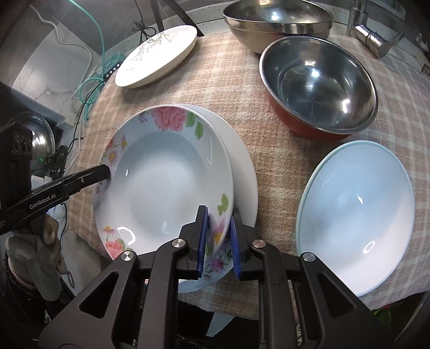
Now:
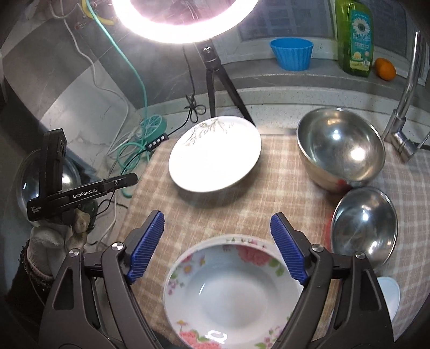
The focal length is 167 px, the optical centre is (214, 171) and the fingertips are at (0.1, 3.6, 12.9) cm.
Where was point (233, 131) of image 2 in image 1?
[177, 39]
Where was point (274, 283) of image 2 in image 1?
[199, 154]
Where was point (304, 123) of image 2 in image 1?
[234, 6]
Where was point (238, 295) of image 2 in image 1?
[163, 182]
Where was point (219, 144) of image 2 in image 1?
[163, 51]
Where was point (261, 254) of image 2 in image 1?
[176, 112]
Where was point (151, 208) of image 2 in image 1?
[101, 122]
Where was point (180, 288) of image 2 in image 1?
[106, 182]
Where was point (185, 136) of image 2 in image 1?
[133, 53]
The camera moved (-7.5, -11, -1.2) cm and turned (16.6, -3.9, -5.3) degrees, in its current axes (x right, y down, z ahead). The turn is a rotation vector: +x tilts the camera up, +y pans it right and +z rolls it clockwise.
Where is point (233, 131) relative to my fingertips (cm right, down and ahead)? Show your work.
In image 1: (177, 39)
Lens distortion: too large to triangulate
Depth ≈ 34.0 cm
Right of the camera = (x − centre x) × depth / focal length = (233 − 214) × 34.0 / 167 = 3.9 cm
Down from the camera = (y − centre y) × depth / focal length = (131 − 171) × 34.0 / 167 = -8.1 cm
From the fingertips = (right, down, depth) − fingertips = (3.9, -8.1, 34.0) − (0.1, 3.6, 12.9) = (3.8, -11.7, 21.1) cm
Between the fingers? no
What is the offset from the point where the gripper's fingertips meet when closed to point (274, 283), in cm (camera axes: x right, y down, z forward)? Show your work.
In image 1: (199, 154)
Lens distortion: too large to triangulate
Depth ≈ 16.5 cm
Right of the camera ≈ 7.5 cm
Down from the camera ≈ 14.1 cm
From the fingertips = (right, down, depth) − fingertips = (7.5, 14.1, 16.5) − (0.1, 3.6, 12.9) = (7.4, 10.5, 3.6) cm
Between the fingers? no
